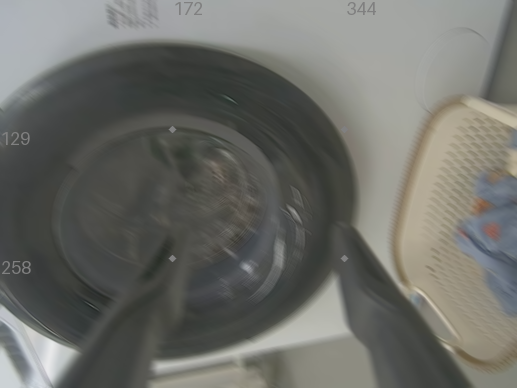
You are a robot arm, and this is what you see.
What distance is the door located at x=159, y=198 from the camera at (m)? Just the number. 0.501
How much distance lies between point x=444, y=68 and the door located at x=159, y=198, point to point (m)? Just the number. 0.419
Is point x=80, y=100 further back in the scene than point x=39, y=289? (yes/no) no
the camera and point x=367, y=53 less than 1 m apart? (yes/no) yes
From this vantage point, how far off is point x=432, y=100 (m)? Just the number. 0.491
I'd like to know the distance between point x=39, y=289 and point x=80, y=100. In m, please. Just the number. 0.264
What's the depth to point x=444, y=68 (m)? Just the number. 0.472
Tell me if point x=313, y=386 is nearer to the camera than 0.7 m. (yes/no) no
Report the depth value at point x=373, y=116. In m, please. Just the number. 0.481
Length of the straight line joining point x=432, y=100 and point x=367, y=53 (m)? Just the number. 0.125
